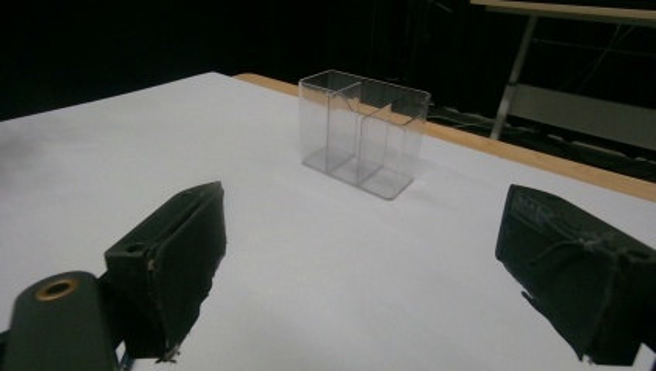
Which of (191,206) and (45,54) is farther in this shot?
(45,54)

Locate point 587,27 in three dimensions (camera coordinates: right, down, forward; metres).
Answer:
(1.191, -0.726, 1.531)

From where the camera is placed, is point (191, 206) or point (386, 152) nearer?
point (191, 206)

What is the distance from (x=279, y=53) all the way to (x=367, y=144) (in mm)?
1432

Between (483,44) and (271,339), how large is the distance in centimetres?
218.1

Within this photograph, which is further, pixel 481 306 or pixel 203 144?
pixel 203 144

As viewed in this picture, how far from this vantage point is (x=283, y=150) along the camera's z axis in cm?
44.0

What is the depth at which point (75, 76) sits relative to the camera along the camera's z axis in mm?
939

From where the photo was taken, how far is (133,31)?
1059 mm

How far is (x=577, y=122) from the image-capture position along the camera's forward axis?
145.5 centimetres

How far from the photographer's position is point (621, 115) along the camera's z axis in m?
1.35

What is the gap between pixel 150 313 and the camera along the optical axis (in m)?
0.06

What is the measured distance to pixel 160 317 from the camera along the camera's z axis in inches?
2.53

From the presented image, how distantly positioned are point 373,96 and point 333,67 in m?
1.42

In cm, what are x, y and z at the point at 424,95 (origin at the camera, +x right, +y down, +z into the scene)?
(9.6, -8.9, 33.1)

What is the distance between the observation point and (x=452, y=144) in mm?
467

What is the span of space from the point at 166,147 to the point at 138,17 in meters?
0.88
